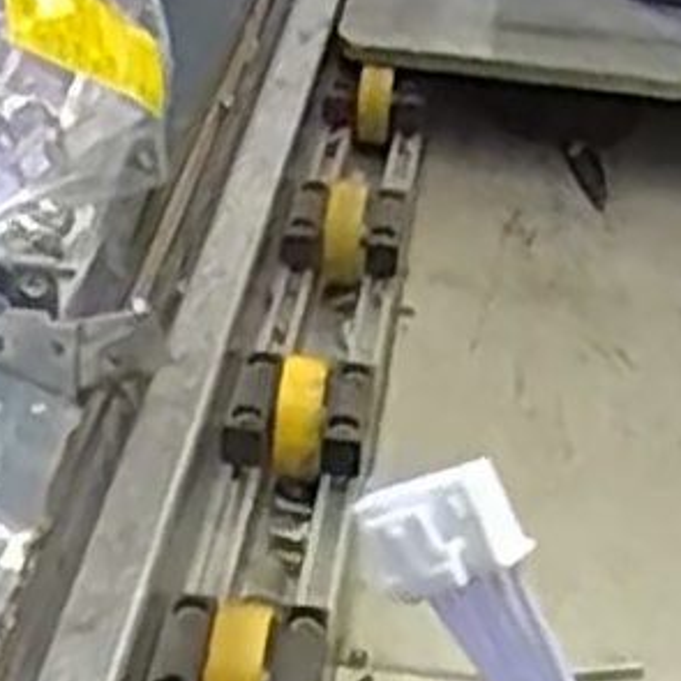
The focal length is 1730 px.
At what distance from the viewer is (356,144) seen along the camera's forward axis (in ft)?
2.88

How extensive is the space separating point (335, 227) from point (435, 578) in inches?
24.13

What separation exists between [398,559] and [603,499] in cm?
55.8

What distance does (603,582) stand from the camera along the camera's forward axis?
66.1 centimetres

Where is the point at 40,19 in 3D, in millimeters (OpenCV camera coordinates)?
(-114, -122, 665)

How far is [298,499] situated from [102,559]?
13.8cm

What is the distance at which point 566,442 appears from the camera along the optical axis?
0.73 meters

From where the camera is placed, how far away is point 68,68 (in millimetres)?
656

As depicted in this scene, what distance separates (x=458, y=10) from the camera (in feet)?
3.01

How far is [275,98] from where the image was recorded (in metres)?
0.80

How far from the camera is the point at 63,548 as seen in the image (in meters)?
0.53

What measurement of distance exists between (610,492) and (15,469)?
266mm

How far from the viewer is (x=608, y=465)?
722mm

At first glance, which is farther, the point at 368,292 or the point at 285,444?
the point at 368,292

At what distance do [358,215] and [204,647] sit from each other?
0.28 meters

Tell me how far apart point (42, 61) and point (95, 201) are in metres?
0.06

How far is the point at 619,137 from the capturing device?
918mm

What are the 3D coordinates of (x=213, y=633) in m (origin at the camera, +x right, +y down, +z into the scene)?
(-0.039, 0.090, 0.533)

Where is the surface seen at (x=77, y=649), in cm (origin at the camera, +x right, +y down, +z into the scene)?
(-7.4, 8.7, 49.1)
